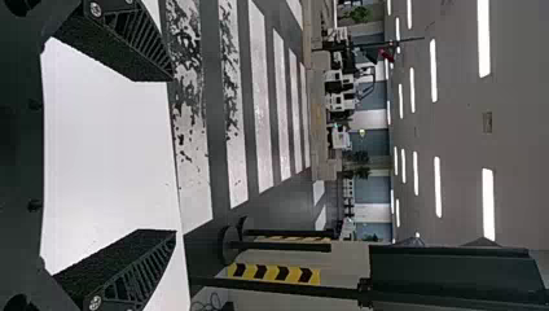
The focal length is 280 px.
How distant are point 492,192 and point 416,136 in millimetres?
4694

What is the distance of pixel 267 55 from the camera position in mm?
3714

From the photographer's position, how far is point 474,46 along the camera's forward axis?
12.377ft

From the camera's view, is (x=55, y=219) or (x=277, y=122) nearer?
(x=55, y=219)

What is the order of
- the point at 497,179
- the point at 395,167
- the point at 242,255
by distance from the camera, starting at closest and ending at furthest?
the point at 242,255, the point at 497,179, the point at 395,167

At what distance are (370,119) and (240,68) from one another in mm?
11402

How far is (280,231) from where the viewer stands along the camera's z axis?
2.687m

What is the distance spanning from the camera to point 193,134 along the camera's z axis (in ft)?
6.608

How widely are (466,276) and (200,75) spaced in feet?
6.728

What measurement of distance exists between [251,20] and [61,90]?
3178 mm

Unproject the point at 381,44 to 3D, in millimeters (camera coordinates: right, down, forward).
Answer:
(2168, -2323, 5930)

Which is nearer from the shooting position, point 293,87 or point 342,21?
point 293,87

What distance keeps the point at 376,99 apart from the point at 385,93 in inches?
17.82

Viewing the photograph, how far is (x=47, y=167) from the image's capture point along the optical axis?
37.3 cm

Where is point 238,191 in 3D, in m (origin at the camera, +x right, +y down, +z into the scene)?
(-0.383, 0.353, 2.695)

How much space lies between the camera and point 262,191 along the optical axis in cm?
332.9

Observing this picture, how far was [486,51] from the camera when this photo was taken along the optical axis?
133.55 inches

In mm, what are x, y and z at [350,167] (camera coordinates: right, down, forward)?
(3438, 653, 13578)

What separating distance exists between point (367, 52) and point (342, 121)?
13.413 feet

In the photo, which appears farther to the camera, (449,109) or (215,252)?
(449,109)

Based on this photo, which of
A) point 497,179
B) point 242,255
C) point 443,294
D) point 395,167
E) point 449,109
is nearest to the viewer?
point 443,294

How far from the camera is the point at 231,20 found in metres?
2.685

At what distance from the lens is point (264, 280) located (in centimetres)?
228.1
